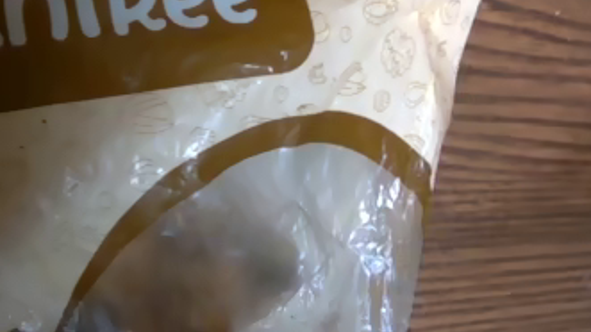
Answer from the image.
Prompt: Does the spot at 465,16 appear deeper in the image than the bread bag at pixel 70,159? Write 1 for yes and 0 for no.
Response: 1

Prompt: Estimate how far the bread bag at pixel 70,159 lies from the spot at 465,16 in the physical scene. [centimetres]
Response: Approx. 9cm

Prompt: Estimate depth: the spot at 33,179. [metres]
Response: Approx. 0.10m

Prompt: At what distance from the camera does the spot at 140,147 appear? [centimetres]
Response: Approx. 10cm

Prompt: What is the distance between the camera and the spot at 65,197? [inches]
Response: Approx. 4in

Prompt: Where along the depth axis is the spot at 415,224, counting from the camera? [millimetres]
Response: Approx. 131mm

